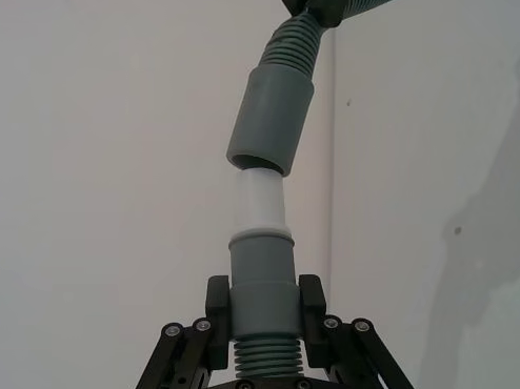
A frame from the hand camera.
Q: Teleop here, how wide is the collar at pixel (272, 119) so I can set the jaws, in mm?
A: 27 mm
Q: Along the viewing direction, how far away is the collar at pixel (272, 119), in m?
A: 0.167 m
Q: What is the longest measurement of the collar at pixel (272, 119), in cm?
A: 6.7 cm
